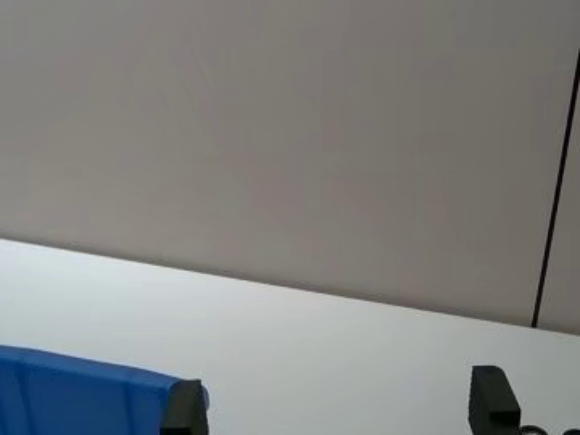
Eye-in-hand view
closest to lens, pixel (91, 398) or pixel (419, 221): pixel (91, 398)
pixel (285, 419) distance from lens: 444 millimetres
Distance (pixel (563, 186), pixel (419, 221)): 121 millimetres
pixel (493, 108) depth: 494 millimetres
spatial distance pixel (493, 108) to pixel (91, 398): 358 millimetres
pixel (563, 186) depth from viewpoint: 498 millimetres
pixel (168, 361) range from camera: 507 millimetres
pixel (36, 334) depth estimate: 543 millimetres
